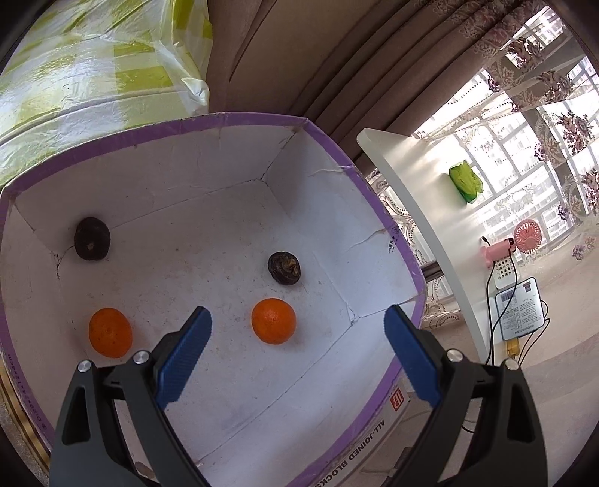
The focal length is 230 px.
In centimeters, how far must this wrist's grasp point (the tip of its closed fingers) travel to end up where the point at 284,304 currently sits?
8.6

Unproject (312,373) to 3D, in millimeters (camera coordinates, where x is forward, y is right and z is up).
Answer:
(231, 16, -142)

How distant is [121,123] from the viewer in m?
0.113

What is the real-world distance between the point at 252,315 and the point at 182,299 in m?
0.070

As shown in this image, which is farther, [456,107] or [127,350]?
[456,107]

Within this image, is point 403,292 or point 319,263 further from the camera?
point 319,263

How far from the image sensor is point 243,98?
0.570m

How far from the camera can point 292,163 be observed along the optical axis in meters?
0.273

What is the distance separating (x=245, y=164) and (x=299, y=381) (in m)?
0.254

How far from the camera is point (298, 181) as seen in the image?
28.3 cm

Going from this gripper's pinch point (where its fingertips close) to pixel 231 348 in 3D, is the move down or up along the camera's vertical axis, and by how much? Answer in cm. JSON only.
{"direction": "down", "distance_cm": 6.1}

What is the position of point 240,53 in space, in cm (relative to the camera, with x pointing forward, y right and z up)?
(40.2, -14.2, 47.1)

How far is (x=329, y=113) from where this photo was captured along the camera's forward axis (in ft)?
2.091

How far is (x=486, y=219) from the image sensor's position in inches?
31.91

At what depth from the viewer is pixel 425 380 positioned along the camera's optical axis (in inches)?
2.53

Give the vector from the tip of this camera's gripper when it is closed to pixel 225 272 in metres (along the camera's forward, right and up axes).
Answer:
(0.103, -0.078, 0.009)

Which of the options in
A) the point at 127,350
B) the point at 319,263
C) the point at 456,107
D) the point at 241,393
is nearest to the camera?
the point at 127,350

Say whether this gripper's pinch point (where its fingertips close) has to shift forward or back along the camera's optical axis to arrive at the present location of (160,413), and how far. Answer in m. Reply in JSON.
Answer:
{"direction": "back", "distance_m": 0.086}

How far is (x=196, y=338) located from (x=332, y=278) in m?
0.230

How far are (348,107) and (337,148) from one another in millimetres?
488

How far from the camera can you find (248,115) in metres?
0.181

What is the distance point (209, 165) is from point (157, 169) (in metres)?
0.060

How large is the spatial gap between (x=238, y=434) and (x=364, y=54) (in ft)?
2.802

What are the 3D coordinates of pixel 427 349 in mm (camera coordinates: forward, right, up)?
(71, 48, -38)

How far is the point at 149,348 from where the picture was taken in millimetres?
159

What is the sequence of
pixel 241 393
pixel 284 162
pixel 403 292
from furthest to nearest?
pixel 284 162, pixel 403 292, pixel 241 393
